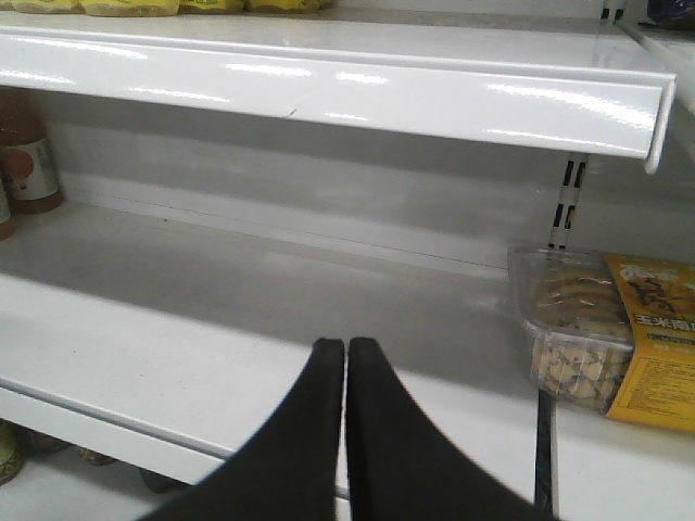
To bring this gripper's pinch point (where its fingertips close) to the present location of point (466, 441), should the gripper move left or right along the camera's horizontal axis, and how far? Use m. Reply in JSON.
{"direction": "right", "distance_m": 0.097}

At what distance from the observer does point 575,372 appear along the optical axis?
434mm

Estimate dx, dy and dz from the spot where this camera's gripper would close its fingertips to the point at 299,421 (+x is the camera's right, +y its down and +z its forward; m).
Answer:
(-0.007, -0.003, -0.038)

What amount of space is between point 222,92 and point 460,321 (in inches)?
15.41

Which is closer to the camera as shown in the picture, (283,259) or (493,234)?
(493,234)

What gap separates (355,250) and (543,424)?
1.072 feet

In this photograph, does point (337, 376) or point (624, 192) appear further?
point (624, 192)

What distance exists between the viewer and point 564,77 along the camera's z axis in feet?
0.728

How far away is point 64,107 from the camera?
2.559ft

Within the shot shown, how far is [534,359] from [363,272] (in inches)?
10.18

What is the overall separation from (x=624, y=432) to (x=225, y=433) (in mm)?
321

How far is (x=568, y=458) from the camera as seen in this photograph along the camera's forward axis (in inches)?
16.25

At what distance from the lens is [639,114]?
213 millimetres

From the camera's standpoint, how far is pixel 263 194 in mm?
718

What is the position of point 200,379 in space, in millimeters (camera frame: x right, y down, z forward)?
(-131, 124, 490)

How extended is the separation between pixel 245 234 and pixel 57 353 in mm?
296

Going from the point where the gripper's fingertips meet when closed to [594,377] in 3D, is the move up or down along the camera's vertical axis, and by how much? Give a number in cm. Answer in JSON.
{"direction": "down", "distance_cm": 7.7}

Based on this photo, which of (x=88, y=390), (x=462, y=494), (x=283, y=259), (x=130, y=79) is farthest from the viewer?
(x=283, y=259)

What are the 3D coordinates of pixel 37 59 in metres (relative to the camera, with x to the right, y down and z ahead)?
(-0.172, -0.103, 0.305)

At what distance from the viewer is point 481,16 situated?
0.487 meters

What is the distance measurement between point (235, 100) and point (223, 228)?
1.676 feet

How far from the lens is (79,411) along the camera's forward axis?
459mm

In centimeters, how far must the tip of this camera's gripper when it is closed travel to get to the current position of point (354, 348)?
1.3

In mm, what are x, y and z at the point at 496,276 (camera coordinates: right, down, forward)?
(183, 41, 648)

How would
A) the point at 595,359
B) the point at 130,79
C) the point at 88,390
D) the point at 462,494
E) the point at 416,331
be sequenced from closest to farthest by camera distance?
1. the point at 462,494
2. the point at 130,79
3. the point at 595,359
4. the point at 88,390
5. the point at 416,331

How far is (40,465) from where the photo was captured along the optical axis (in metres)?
0.773

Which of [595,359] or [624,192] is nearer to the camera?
[595,359]
